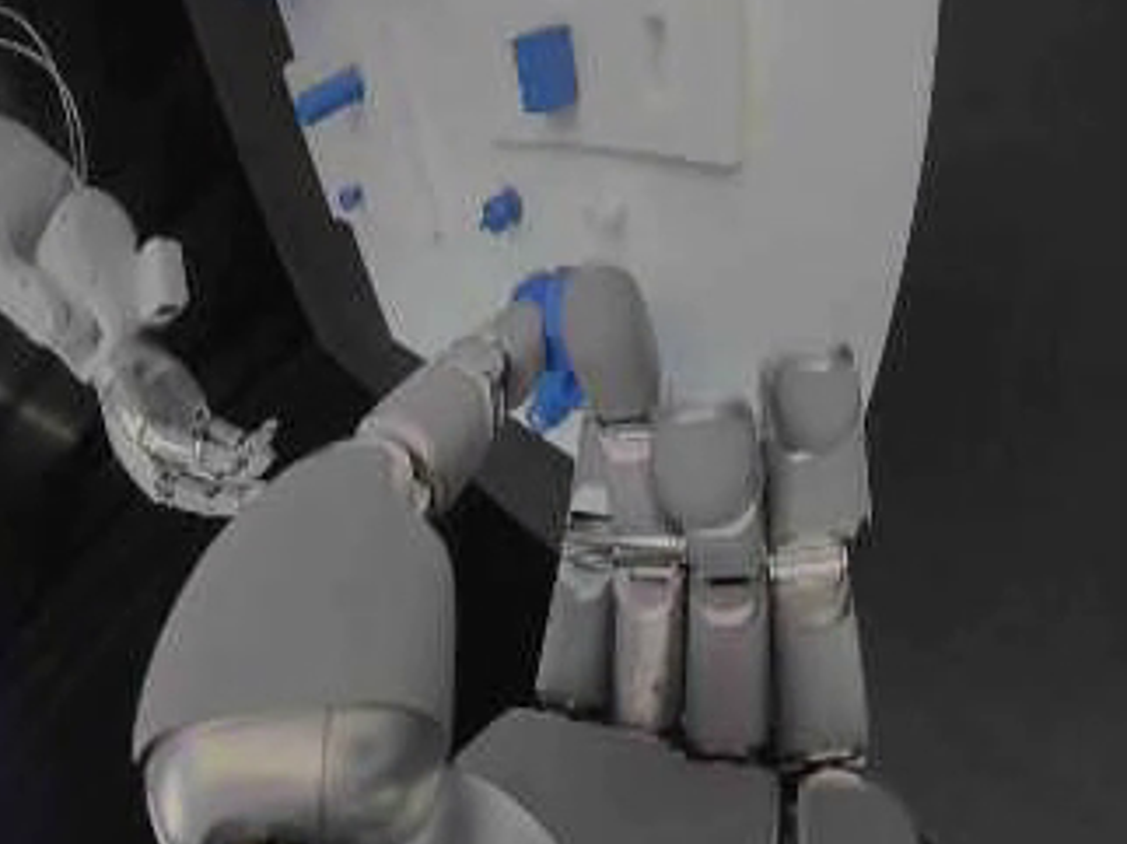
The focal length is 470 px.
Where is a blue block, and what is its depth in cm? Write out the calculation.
Location: (544, 57)
Edges: (540, 28), (554, 111)
Apparent size = √((554 − 540)² + (111 − 28)²) = 84 px
True size ≈ 2.2 cm
Distance = focal length × true size ÷ apparent size = 470 × 2.2 ÷ 84 = 12.3 cm
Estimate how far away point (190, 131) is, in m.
0.743
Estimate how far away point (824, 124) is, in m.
0.102
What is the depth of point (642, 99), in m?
0.130
